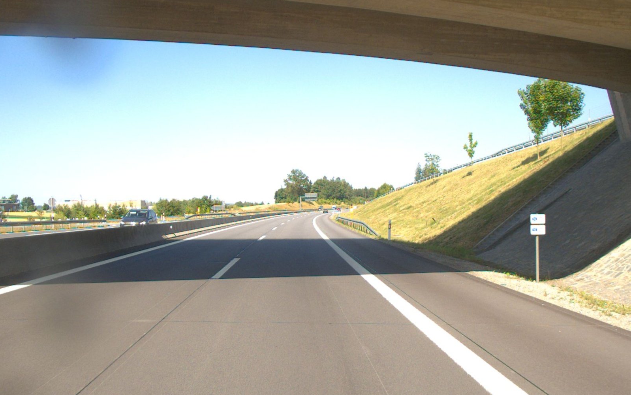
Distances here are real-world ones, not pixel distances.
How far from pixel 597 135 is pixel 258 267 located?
24218 millimetres

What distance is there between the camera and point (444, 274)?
15917 millimetres

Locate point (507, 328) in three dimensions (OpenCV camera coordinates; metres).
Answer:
(2.57, 1.67, 8.56)

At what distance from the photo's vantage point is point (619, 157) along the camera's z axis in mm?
28130

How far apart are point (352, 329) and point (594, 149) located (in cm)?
2796

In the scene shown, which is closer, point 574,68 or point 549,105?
point 574,68

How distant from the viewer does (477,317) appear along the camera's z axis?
31.3ft

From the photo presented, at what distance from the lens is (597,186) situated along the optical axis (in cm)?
2615

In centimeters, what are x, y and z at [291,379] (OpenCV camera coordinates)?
(-22, 158, 580)

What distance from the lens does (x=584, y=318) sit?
947cm

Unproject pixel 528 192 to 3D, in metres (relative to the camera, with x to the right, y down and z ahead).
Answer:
(10.66, -0.24, 32.24)

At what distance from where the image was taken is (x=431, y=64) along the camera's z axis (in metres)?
25.0

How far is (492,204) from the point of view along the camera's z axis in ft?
117

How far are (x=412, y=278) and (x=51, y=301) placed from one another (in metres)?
7.91

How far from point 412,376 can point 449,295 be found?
601 cm

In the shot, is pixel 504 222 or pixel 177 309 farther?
pixel 504 222

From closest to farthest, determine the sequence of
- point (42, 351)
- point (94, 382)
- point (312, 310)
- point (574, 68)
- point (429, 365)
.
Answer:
point (94, 382) < point (429, 365) < point (42, 351) < point (312, 310) < point (574, 68)

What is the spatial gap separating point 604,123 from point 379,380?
35912 mm

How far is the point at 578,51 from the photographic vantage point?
26013mm

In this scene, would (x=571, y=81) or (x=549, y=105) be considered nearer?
(x=571, y=81)

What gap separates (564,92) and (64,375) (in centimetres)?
4884

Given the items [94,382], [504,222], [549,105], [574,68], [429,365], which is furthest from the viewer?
[549,105]

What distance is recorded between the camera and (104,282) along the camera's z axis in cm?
1315
